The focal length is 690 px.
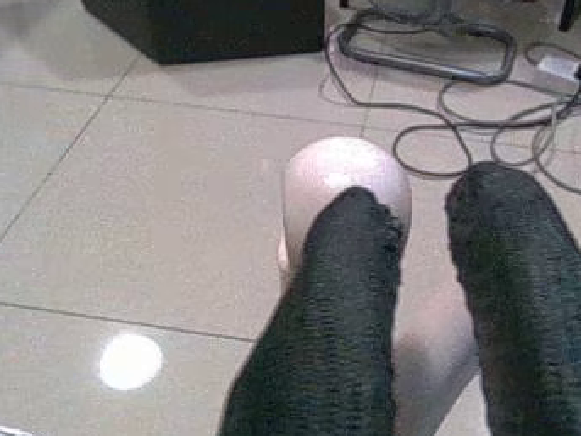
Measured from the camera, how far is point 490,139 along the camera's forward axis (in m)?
1.259

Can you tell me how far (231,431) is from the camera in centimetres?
6.3

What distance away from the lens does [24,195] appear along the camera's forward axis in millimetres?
1188

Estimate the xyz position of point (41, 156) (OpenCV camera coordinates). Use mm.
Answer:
(-430, -109, 1256)

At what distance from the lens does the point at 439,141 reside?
126.4 cm

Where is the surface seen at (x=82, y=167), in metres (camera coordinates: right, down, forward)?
(-0.355, -0.090, 1.234)

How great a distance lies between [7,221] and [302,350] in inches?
46.11

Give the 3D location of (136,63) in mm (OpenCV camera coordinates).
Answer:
(-316, -321, 1456)

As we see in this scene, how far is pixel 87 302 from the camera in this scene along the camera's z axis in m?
1.029

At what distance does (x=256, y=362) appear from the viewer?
6.7 cm

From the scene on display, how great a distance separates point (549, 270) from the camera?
0.069 m

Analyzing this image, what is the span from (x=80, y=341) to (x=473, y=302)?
0.967 meters

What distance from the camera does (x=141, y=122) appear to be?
131.4 centimetres

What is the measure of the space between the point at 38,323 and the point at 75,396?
13.7cm

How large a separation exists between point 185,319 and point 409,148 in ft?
1.697

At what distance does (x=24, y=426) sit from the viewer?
900 mm
